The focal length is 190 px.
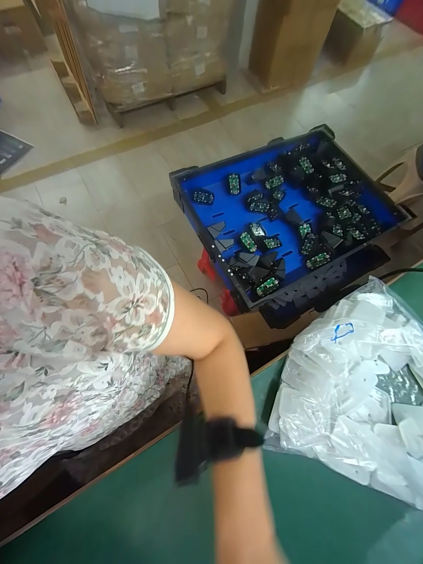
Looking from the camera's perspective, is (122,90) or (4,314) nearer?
(4,314)

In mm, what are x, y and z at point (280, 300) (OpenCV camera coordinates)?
(220, 58, 598)

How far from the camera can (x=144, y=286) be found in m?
0.167

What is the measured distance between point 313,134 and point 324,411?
2.661 feet

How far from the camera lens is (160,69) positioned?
1.153 meters

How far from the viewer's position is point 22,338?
3.82 inches

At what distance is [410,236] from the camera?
40.66 inches

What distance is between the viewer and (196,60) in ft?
3.894

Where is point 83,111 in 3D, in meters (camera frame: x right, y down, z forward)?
(-0.858, -1.145, 1.250)

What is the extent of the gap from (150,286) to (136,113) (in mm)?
1781

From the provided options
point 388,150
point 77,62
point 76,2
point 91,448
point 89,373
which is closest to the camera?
point 89,373

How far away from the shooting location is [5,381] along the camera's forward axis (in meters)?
0.121

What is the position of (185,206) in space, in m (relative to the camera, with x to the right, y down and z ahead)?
(-0.077, -0.221, 0.549)

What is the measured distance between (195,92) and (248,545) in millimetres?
2040

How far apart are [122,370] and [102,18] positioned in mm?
1542

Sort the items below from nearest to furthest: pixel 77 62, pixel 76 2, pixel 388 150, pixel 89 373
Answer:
1. pixel 89 373
2. pixel 76 2
3. pixel 77 62
4. pixel 388 150

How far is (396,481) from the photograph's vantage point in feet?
0.821

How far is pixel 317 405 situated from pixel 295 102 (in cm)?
191.0

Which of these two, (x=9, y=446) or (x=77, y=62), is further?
(x=77, y=62)

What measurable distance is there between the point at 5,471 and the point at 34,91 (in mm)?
1936

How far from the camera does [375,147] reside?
1360 mm

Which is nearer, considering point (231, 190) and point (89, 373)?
point (89, 373)

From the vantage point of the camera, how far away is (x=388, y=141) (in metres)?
1.296
